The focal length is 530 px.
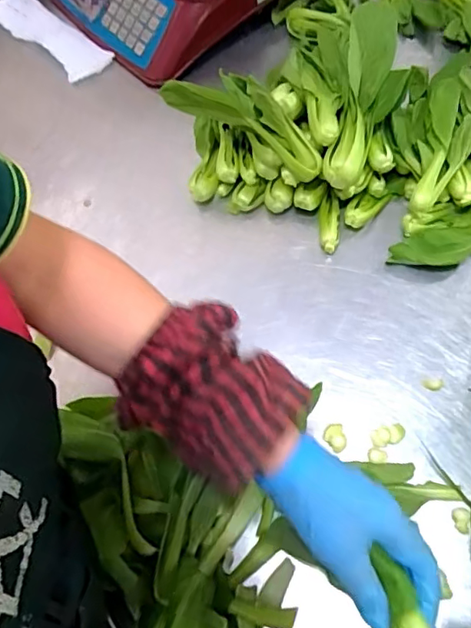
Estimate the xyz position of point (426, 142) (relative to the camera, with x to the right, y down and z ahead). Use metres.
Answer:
(0.219, -0.196, 0.572)

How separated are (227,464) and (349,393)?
19.4 centimetres

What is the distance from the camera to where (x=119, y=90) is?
0.736 m

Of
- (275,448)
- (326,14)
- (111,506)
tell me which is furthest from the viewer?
(326,14)

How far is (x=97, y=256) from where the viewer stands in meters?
0.403

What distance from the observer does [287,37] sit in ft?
2.515

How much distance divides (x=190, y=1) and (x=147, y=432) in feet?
1.847

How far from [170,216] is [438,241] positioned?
0.326 metres

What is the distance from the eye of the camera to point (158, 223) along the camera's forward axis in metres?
0.673

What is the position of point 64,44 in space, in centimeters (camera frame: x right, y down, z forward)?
(-25.4, -40.3, 77.9)

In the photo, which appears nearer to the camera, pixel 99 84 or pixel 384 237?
pixel 384 237

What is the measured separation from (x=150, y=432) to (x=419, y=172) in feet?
1.312

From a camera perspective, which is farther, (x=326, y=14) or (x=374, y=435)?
(x=326, y=14)

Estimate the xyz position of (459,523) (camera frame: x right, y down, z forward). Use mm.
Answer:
(195, 180, 469)

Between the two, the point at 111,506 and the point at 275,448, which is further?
the point at 111,506

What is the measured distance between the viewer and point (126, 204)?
0.688 meters

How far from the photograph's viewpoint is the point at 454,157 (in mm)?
552

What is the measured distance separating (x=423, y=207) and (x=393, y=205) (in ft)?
0.177

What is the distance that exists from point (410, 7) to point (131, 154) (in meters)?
0.474

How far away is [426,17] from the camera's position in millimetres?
713

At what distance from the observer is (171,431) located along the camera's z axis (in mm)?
404

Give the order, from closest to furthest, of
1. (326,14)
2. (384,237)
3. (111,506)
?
(111,506)
(384,237)
(326,14)

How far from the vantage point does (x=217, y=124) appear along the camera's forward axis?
65.7cm
